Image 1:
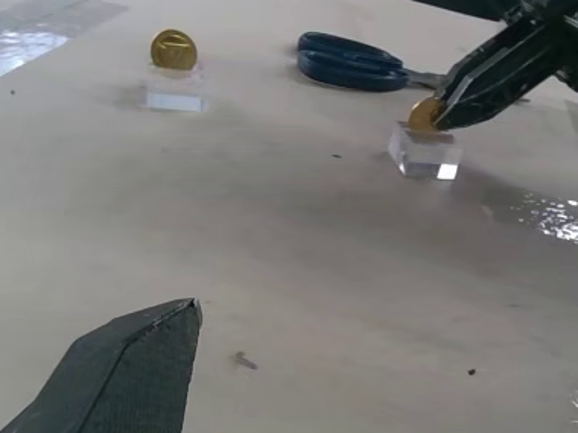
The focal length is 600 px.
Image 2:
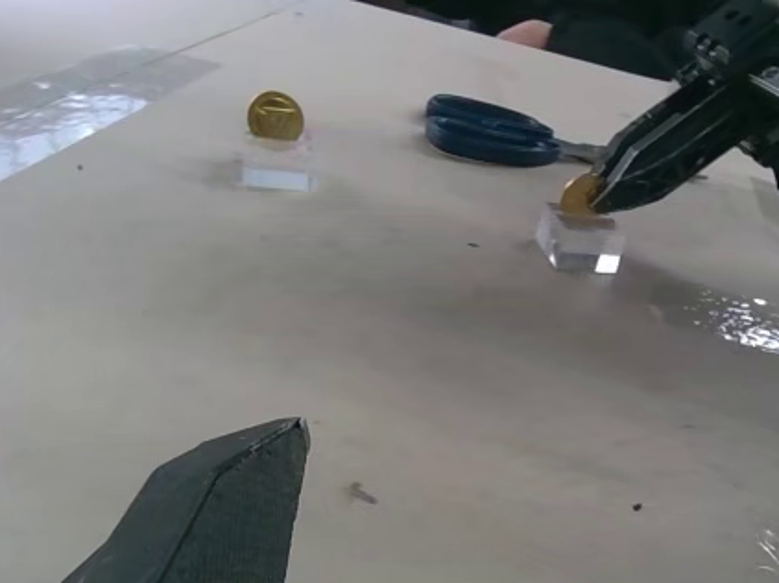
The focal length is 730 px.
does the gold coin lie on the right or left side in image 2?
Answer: Left.
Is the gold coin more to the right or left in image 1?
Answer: Left.
